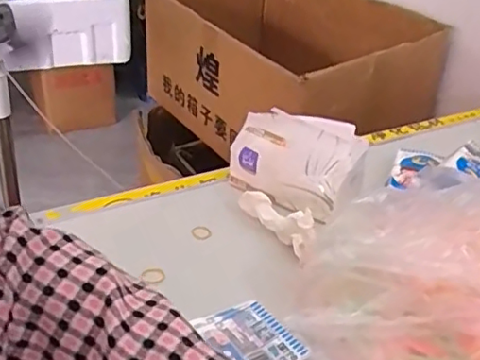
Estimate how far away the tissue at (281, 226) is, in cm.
58.7
